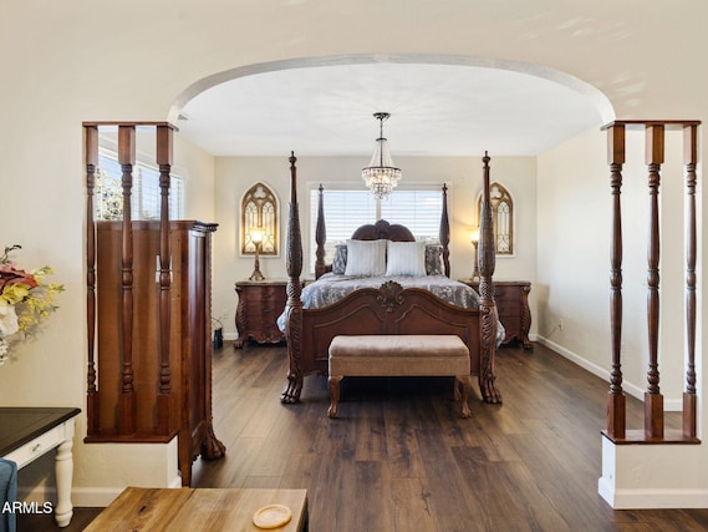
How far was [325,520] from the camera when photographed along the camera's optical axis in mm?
2098

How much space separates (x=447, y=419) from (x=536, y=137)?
351 centimetres

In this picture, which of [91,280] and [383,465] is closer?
[91,280]

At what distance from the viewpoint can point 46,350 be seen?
2.21 m

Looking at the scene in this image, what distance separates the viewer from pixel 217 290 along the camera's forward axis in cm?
636

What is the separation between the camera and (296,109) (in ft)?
13.7

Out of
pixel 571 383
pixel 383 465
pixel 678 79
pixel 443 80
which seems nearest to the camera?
pixel 678 79

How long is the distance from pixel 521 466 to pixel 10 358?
277cm

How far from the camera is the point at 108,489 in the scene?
2.20 meters

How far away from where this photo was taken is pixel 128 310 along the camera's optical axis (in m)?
2.18

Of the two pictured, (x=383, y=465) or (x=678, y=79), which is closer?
(x=678, y=79)

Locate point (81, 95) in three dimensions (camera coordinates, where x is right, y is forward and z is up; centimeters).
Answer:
(-132, 220, 83)

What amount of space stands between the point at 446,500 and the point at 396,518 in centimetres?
31

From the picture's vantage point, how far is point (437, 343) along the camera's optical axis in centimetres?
354

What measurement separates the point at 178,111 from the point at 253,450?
2.05m

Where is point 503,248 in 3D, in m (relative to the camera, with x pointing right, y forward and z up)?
(2.09, 6.26, 0.24)

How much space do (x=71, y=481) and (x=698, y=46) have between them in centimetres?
362

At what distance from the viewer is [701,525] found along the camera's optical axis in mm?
2034

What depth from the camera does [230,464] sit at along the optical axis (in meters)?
2.68

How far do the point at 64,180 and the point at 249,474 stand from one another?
182 centimetres

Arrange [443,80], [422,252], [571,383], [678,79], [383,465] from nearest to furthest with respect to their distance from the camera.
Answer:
[678,79]
[383,465]
[443,80]
[571,383]
[422,252]

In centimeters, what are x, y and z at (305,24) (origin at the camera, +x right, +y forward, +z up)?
(-23, 216, 116)

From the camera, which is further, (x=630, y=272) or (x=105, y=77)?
(x=630, y=272)
